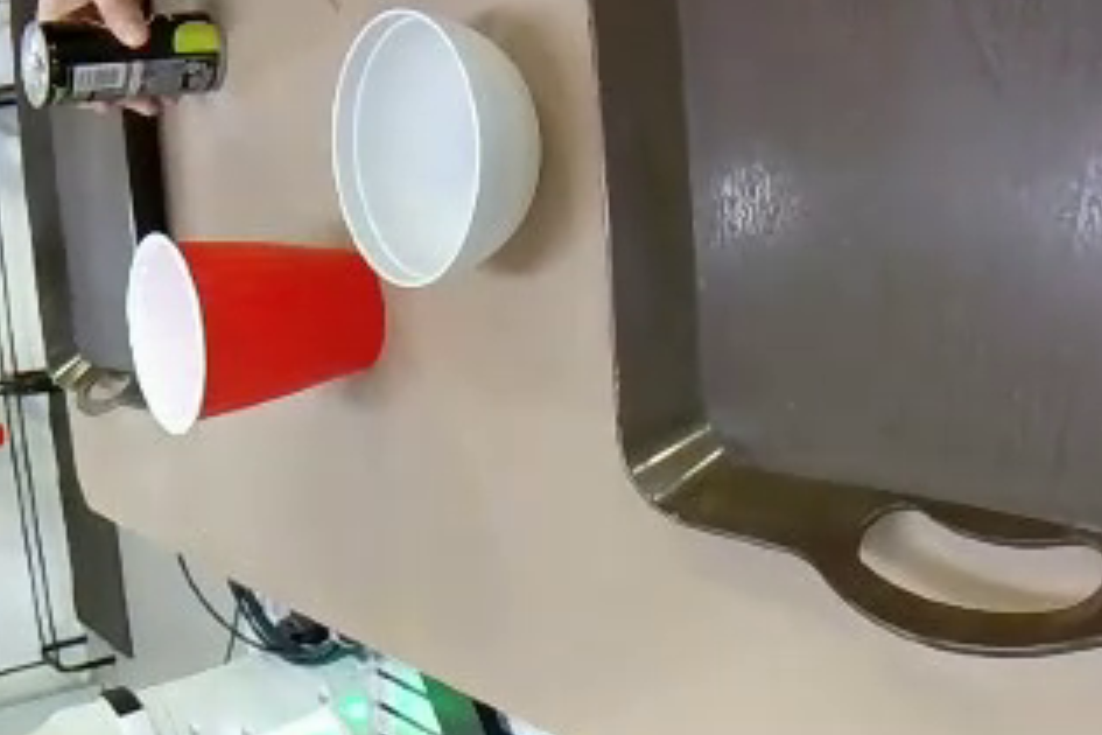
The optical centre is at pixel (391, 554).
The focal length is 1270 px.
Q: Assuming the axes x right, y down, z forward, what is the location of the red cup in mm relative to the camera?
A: (-70, -104, 571)
